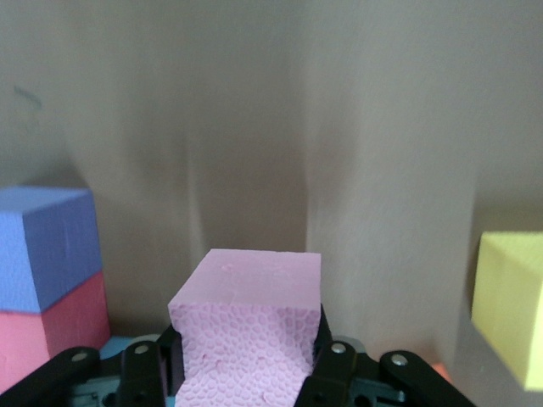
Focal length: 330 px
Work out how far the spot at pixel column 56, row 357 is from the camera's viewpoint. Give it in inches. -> Looks like 4.2 in.
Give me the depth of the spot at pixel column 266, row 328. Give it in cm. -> Around 12.4 cm.
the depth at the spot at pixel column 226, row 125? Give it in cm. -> About 20.5 cm.
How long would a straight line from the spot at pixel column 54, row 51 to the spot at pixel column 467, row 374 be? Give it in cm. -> I'd say 35.1 cm.
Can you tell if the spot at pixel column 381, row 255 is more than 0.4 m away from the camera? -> No.
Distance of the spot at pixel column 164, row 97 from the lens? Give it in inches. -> Looks like 8.0 in.
